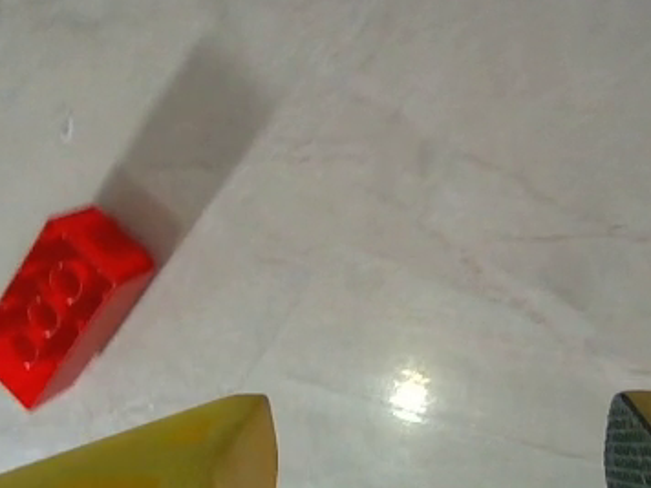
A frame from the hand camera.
the red lego length	67 mm
the red lego width across	36 mm
depth to the red lego	225 mm
